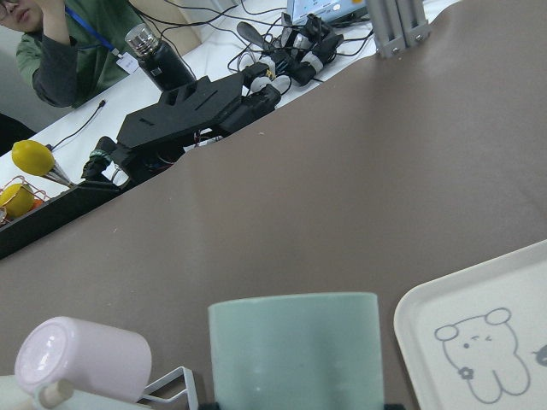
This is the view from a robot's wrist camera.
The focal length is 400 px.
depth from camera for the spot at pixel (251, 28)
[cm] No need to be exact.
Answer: 88
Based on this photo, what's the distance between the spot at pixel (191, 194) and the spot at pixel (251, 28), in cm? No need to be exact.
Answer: 49
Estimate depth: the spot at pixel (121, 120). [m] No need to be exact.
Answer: 1.07
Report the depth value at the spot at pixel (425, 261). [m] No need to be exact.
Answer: 0.37
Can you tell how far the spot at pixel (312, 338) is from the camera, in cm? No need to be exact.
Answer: 12
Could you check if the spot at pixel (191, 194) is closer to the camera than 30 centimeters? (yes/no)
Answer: no
